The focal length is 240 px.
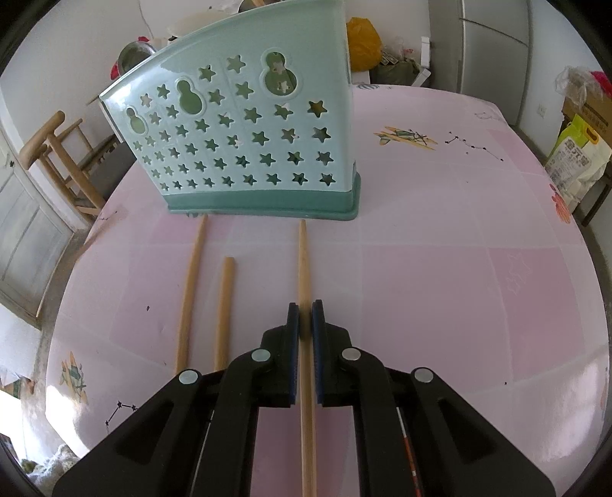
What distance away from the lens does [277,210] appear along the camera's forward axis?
17.5 cm

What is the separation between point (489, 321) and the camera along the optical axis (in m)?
0.105

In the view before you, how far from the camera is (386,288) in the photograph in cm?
13.3

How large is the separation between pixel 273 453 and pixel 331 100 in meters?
0.183

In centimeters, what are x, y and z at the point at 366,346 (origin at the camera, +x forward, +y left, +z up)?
(11.6, -3.4, -5.0)

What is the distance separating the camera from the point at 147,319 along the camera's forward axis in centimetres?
14.6

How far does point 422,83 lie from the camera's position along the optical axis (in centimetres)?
132.0

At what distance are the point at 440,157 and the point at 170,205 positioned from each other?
0.276 metres

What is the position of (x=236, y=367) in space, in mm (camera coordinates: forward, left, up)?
(70, 22, -38)

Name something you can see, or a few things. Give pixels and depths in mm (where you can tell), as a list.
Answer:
- pink table (459, 268): 129 mm
- rice bag (574, 157)
- mint-green utensil holder (245, 145): 134 mm

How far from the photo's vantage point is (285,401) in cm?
6.4

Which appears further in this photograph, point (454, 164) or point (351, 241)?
point (454, 164)

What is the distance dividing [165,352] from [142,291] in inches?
2.43

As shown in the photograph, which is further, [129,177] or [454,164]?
[129,177]

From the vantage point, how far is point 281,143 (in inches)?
5.06

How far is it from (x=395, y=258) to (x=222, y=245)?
125mm

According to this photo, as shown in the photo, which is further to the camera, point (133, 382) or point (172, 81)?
point (133, 382)

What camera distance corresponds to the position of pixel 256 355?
0.076 m
